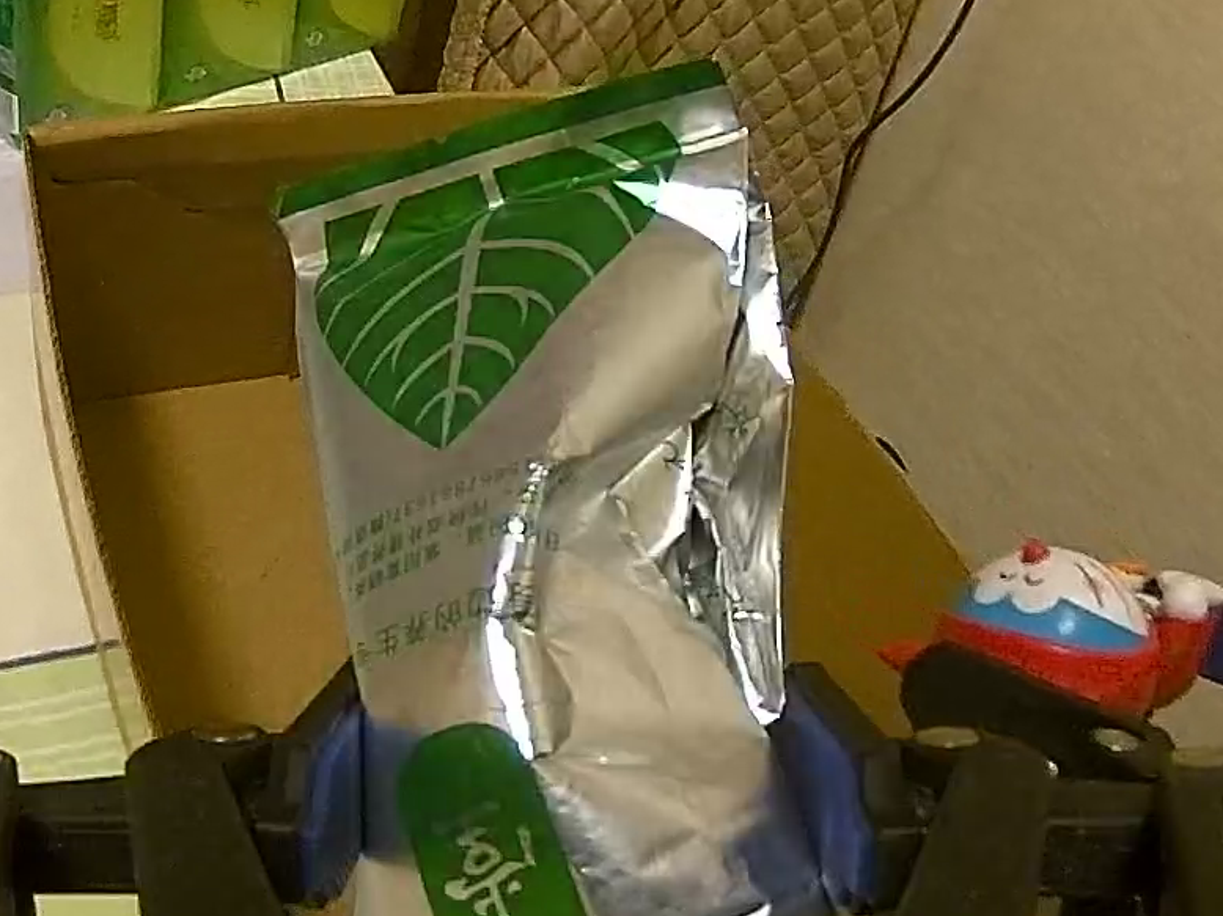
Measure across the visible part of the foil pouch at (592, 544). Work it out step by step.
Real span ≈ 5.3 cm
Opposite edges: (337, 565), (778, 529)
Span in the image = √((778 − 337)² + (565 − 529)²) = 442 px
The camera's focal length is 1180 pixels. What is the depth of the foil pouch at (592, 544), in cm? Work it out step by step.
Distance = focal length × real span ÷ span in the image = 1180 × 5.3 ÷ 442 = 14.1 cm
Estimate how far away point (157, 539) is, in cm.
39.7
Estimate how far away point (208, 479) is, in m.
0.421
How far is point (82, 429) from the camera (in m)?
0.416
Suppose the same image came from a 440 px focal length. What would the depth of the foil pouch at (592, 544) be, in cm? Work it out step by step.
Distance = focal length × real span ÷ span in the image = 440 × 5.3 ÷ 442 = 5.3 cm
